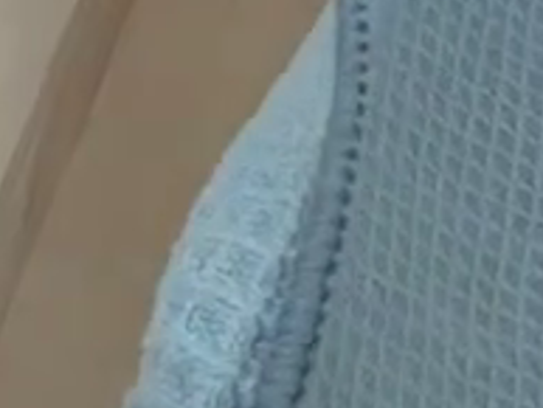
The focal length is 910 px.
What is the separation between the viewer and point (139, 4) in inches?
8.67

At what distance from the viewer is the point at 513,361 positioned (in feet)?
0.67

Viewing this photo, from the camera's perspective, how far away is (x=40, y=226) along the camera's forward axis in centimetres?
19.3

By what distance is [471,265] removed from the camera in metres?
0.21

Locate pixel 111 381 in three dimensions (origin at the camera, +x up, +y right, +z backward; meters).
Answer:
(-0.037, -0.034, -0.187)

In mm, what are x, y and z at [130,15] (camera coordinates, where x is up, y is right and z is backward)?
(44, -34, -219)

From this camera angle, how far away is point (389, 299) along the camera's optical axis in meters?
0.20

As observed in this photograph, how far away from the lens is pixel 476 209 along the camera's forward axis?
215mm

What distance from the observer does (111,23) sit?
0.709 ft

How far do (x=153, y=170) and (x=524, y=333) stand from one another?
0.09m

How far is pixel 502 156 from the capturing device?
0.730 ft

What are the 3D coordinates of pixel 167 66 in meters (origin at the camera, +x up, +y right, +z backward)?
(0.032, -0.025, -0.217)

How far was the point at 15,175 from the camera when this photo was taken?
19.5cm
